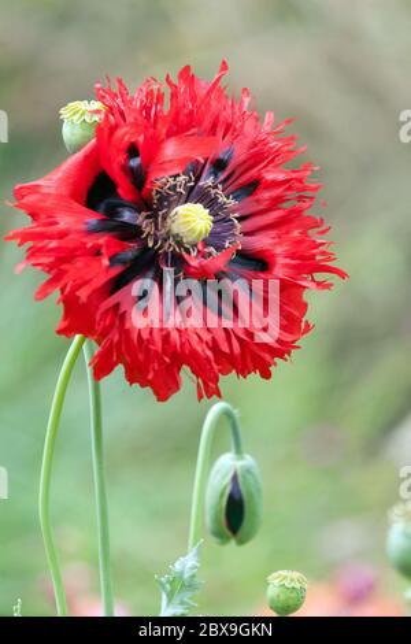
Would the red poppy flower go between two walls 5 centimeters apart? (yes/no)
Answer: No.
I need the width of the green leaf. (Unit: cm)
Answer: 1.3 centimeters.
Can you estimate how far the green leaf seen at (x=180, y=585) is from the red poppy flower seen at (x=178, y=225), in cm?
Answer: 10.9 centimeters.
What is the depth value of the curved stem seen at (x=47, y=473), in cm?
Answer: 60.4 centimeters.
